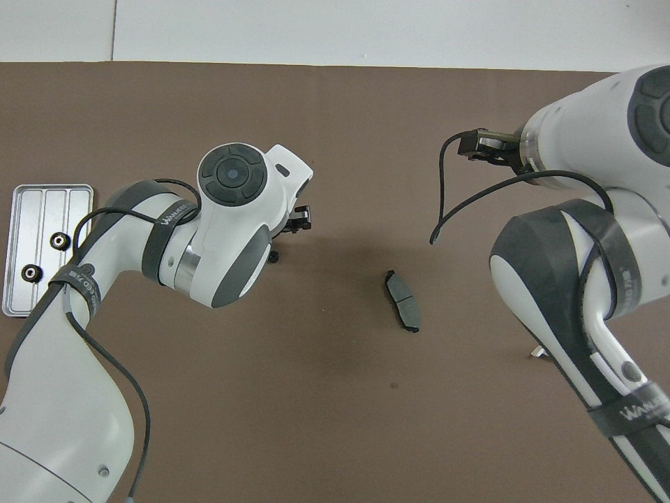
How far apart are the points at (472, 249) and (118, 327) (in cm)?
65.8
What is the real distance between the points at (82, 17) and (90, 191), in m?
0.36
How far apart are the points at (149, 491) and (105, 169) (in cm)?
58.0
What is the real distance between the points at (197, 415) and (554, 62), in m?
0.95
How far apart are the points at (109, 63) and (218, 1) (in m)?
0.25
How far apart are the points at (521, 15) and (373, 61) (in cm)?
31.5
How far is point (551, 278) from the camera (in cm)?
36.2
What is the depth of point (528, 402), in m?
0.85
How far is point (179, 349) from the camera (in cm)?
85.5
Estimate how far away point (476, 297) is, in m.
0.87
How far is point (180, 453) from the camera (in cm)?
82.5
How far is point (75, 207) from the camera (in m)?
0.89
